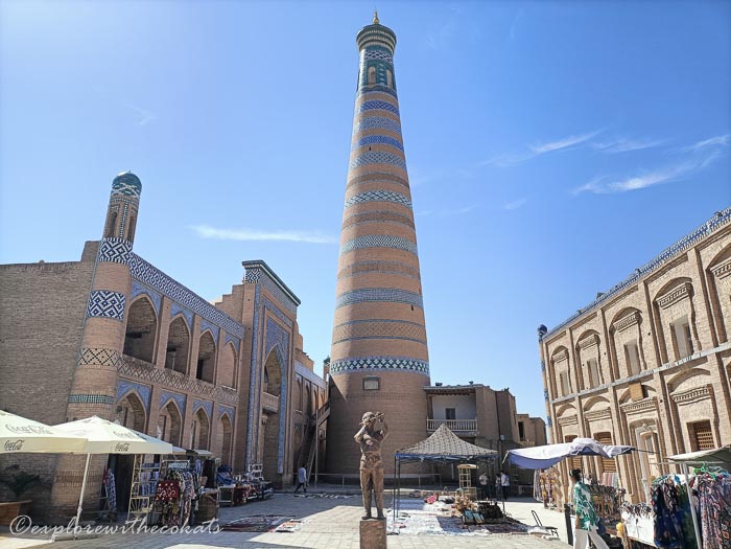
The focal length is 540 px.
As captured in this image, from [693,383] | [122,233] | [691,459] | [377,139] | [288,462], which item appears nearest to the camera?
[691,459]

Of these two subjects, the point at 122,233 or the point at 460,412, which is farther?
the point at 460,412

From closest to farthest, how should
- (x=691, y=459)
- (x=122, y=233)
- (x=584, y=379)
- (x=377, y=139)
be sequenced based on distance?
(x=691, y=459) → (x=122, y=233) → (x=584, y=379) → (x=377, y=139)

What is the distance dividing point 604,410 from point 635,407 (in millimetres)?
1597

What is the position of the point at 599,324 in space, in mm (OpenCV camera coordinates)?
(5958, 1274, 13781)

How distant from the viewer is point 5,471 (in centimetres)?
1071

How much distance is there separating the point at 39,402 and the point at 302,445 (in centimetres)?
1447

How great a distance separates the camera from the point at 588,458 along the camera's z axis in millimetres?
14453

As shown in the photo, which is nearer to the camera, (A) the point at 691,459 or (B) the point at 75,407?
(A) the point at 691,459

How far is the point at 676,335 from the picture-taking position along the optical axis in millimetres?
10766

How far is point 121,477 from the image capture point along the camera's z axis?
12.5 meters

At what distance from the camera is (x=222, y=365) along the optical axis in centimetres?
1788

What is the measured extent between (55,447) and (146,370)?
16.8ft

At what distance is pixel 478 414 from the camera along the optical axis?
2280 cm

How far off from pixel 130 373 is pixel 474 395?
16.0 meters

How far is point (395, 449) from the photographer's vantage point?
21.9m

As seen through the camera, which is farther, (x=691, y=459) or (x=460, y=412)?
(x=460, y=412)

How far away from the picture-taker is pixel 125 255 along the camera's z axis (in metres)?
12.3

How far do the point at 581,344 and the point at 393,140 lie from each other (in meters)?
14.6

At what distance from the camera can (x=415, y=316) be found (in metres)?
23.8

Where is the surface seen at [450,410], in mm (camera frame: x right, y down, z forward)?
(3838, 6122, 24453)

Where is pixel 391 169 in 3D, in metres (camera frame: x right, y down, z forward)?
(1.21, -4.92, 25.56)

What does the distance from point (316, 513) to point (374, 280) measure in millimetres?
12390
